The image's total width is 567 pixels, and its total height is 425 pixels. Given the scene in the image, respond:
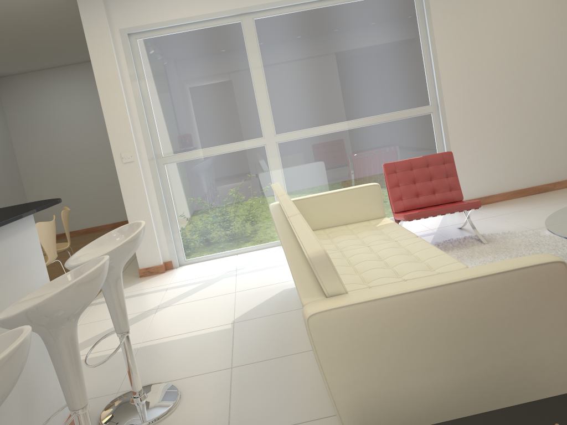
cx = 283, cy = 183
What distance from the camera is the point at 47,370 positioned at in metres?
2.47

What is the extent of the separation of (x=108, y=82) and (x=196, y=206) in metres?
1.65

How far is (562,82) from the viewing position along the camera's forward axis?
574cm

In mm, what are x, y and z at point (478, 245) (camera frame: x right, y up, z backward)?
(1742, -552, -4376)

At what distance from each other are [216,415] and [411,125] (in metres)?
4.13

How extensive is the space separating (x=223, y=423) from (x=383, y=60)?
4357mm

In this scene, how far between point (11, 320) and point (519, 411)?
5.48 feet

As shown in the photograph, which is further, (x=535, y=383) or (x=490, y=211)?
(x=490, y=211)

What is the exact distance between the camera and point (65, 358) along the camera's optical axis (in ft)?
6.14

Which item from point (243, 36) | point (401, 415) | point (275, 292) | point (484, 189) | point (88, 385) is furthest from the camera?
point (484, 189)

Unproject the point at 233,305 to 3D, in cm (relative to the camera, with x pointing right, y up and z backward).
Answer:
(-42, -101, -406)

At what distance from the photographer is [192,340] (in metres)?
3.51

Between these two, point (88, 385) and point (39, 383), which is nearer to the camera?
point (39, 383)

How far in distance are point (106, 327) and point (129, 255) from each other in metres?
1.89

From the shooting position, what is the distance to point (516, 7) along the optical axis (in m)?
5.60

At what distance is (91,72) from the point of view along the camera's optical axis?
922 cm

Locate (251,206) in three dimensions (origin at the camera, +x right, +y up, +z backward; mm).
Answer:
(-368, -261, -5670)

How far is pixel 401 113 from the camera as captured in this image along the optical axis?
5.68 meters

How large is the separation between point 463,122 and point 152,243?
3821 millimetres

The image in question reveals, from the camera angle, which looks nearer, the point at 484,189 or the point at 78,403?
the point at 78,403

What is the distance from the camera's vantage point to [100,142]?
9376 mm

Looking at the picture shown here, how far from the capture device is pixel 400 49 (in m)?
5.61

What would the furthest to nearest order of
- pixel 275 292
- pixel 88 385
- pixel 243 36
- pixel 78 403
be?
pixel 243 36, pixel 275 292, pixel 88 385, pixel 78 403
